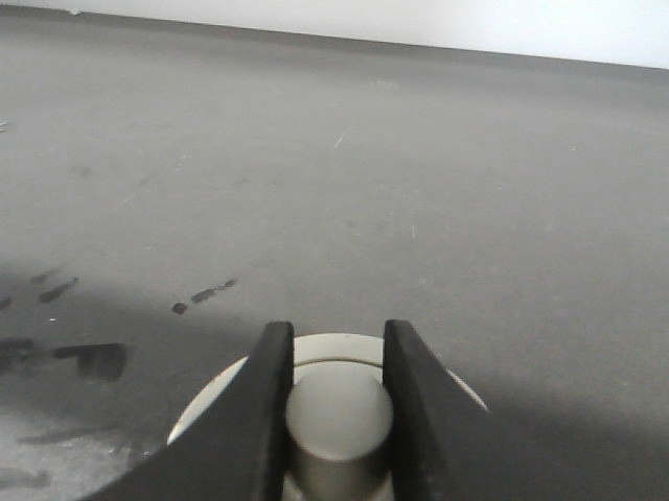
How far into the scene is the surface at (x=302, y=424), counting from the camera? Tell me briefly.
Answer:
About 92 millimetres.
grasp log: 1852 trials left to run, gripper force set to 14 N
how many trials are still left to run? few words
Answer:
1852 trials left
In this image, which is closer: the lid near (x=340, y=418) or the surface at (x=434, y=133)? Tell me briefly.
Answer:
Going with the lid near (x=340, y=418).
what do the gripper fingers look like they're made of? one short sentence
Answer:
They look like black plastic or rubber.
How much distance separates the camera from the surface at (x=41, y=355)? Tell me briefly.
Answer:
Around 242 millimetres.
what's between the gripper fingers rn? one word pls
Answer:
Knob
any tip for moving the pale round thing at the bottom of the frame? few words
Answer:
Grip firmly, lift straight up, keep level.
